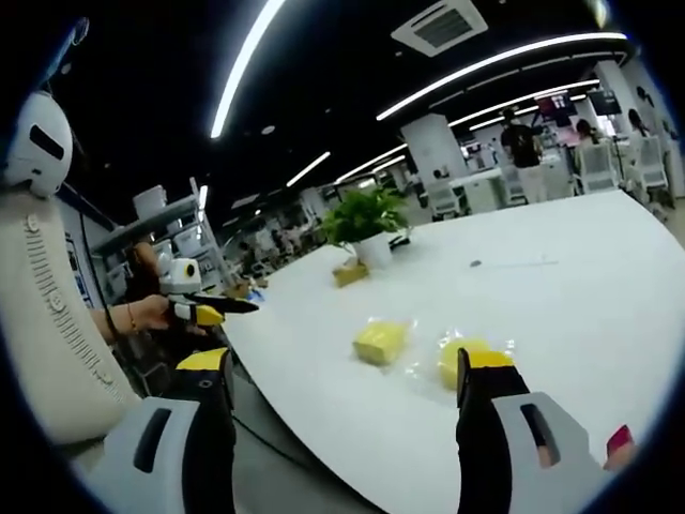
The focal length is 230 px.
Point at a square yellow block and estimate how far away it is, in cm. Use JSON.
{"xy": [379, 345], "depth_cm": 37.2}
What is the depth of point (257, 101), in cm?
245.9
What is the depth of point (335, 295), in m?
0.831
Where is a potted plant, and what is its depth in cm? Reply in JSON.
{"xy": [360, 222], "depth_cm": 82.3}
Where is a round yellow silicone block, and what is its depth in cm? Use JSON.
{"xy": [447, 364], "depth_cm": 26.3}
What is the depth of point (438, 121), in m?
4.609
